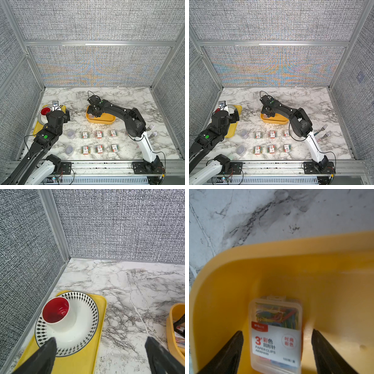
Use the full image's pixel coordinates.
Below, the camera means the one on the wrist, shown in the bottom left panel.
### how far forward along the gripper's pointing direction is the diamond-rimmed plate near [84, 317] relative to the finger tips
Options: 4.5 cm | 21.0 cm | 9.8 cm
21.0 cm

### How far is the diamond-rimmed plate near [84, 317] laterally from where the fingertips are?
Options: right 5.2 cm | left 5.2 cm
left 5.2 cm

